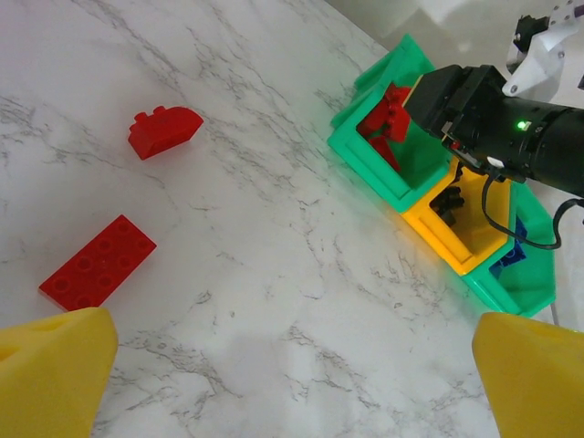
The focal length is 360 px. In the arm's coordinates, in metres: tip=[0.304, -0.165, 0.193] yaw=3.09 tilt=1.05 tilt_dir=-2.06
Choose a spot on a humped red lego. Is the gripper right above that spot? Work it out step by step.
Humped red lego: pixel (164, 130)
Going straight down, the gripper lands at: (127, 345)
Offset right in the image ≈ -0.008 m (measured in the arm's xy plane; from this camera angle, the point appears right of the landing spot)
Offset up in the image ≈ 0.146 m
Image right, in the arm's axes = (cos(yaw), sin(yaw)) = (cos(3.09), sin(3.09)) = (-0.999, 0.052)
Image up, in the arm's axes = (-sin(yaw), cos(yaw)) = (-0.052, -0.999)
Move = offset right * image right + offset up * image up = -0.008 * (-0.999, 0.052) + 0.146 * (-0.052, -0.999) = (0.000, -0.146) m
New position = tip + move = (0.304, -0.165) + (0.000, -0.146) = (0.304, -0.311) m
Distance to move = sqrt(0.000^2 + (-0.146)^2) = 0.146 m
Lined up (within 0.02 m)? 0.146 >= 0.02, so no
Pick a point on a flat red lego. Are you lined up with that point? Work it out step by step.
Flat red lego: pixel (98, 262)
Going straight down, the gripper lands at: (127, 345)
Offset right in the image ≈ -0.029 m
Offset up in the image ≈ 0.047 m
Image right, in the arm's axes = (cos(yaw), sin(yaw)) = (cos(3.09), sin(3.09)) = (-0.999, 0.052)
Image up, in the arm's axes = (-sin(yaw), cos(yaw)) = (-0.052, -0.999)
Move = offset right * image right + offset up * image up = -0.029 * (-0.999, 0.052) + 0.047 * (-0.052, -0.999) = (0.027, -0.048) m
New position = tip + move = (0.304, -0.165) + (0.027, -0.048) = (0.331, -0.213) m
Distance to move = sqrt(0.027^2 + (-0.048)^2) = 0.055 m
Lined up (within 0.02 m)? 0.055 >= 0.02, so no
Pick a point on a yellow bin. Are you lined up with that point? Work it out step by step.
Yellow bin: pixel (429, 239)
Going straight down, the gripper lands at: (127, 345)
Offset right in the image ≈ 0.302 m
Offset up in the image ≈ 0.129 m
Image right, in the arm's axes = (cos(yaw), sin(yaw)) = (cos(3.09), sin(3.09)) = (-0.999, 0.052)
Image up, in the arm's axes = (-sin(yaw), cos(yaw)) = (-0.052, -0.999)
Move = offset right * image right + offset up * image up = 0.302 * (-0.999, 0.052) + 0.129 * (-0.052, -0.999) = (-0.308, -0.113) m
New position = tip + move = (0.304, -0.165) + (-0.308, -0.113) = (-0.004, -0.278) m
Distance to move = sqrt((-0.308)^2 + (-0.113)^2) = 0.328 m
Lined up (within 0.02 m)? 0.328 >= 0.02, so no
